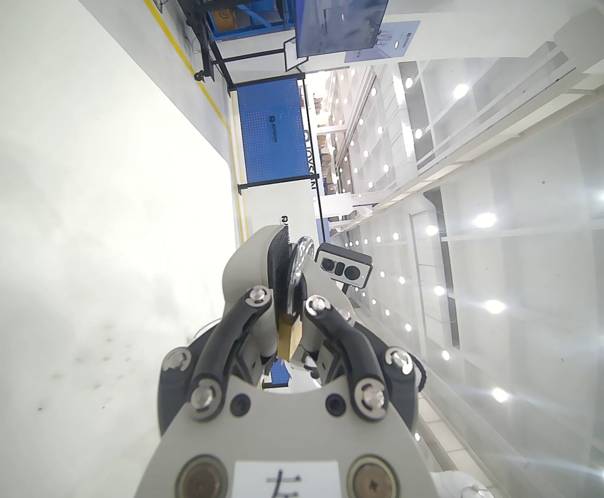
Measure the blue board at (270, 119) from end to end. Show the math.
Actual size: about 129.1 cm
Endpoints: (266, 82), (278, 179)
Apparent size = sqrt((278 - 266)^2 + (179 - 82)^2) = 98 px
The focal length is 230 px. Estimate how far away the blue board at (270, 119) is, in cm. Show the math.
Distance = focal length * actual size / apparent size = 230 * 129.1 / 98 = 303.0 cm
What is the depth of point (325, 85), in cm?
816.3
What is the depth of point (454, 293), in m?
6.030
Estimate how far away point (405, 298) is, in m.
7.616
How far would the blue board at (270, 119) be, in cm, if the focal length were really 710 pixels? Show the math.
Distance = focal length * actual size / apparent size = 710 * 129.1 / 98 = 935.3 cm
